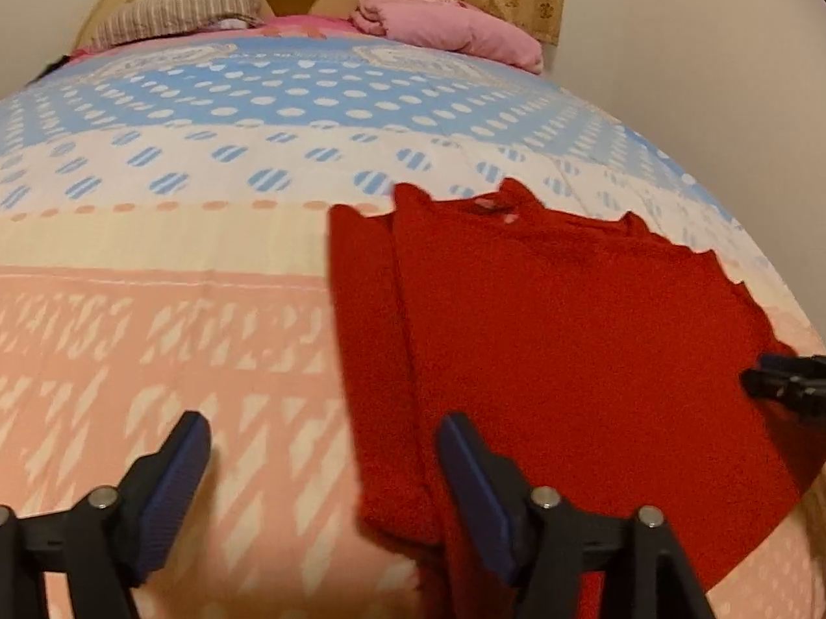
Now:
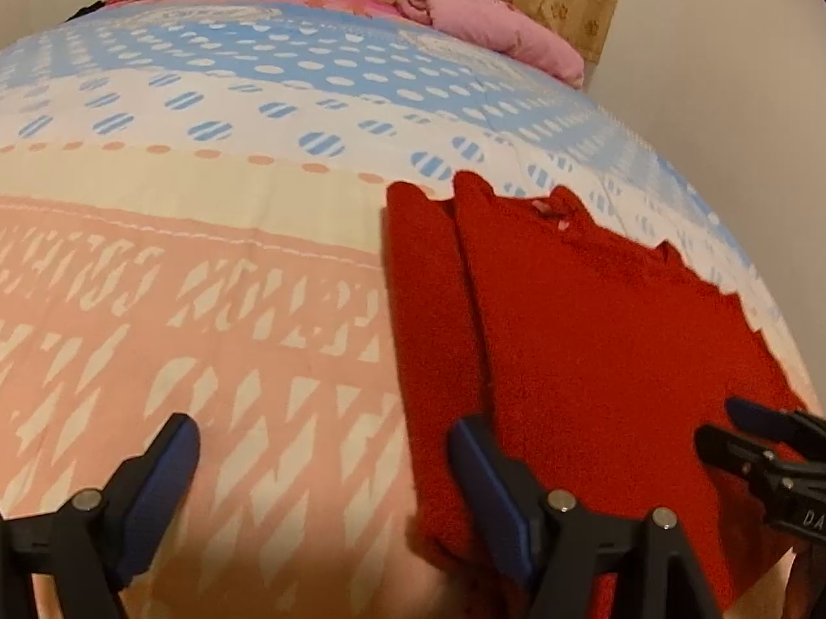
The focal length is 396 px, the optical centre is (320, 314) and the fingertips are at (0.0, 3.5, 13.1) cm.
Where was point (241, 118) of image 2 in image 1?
[196, 166]
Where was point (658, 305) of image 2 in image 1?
[618, 279]
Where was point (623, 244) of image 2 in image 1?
[577, 226]
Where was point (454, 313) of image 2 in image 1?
[386, 321]
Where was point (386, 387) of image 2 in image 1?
[329, 394]
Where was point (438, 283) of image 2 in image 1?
[377, 295]
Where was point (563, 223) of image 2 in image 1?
[510, 216]
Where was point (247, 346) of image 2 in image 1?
[206, 373]
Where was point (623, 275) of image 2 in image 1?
[576, 256]
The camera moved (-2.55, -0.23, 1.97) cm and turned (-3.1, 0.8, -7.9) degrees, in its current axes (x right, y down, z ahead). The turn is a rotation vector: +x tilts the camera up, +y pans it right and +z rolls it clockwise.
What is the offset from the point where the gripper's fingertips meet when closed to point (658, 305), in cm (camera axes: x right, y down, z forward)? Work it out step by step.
Match in image 1: (618, 279)
Lens distortion: too large to triangulate
Depth by eye: about 19.2 cm
Right of the camera: about 22.5 cm
Down from the camera: about -0.6 cm
Offset = (right, down, depth) - fingertips = (22.5, -0.6, 19.2) - (0.0, 3.5, 13.1) = (22.5, -4.1, 6.1) cm
Would closing now pinch that exact spot? no
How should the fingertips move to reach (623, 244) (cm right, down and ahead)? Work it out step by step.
Match in image 1: (577, 226)
Lens distortion: too large to triangulate
Depth by eye: about 22.9 cm
Right of the camera: about 22.6 cm
Down from the camera: about -5.2 cm
Offset = (right, down, depth) - fingertips = (22.6, -5.2, 22.9) - (0.0, 3.5, 13.1) = (22.6, -8.7, 9.8) cm
Would closing now pinch that exact spot? no
